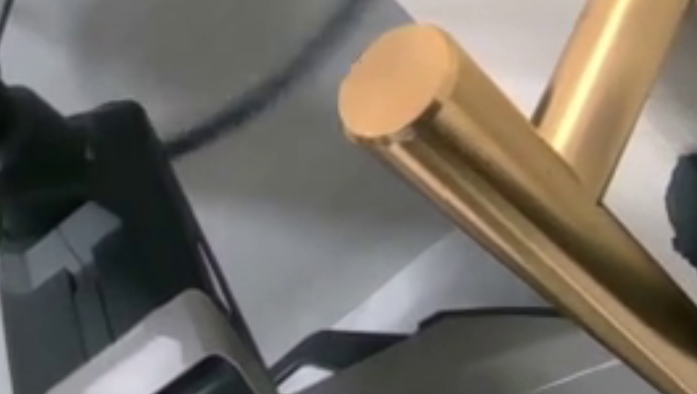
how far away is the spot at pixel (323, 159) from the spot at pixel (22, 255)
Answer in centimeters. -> 32.7
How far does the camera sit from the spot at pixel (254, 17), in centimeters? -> 70.3
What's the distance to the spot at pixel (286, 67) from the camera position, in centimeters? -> 75.4
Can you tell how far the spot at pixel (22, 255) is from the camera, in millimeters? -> 621
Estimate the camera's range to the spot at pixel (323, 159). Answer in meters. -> 0.855
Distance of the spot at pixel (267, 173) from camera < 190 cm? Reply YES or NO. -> YES
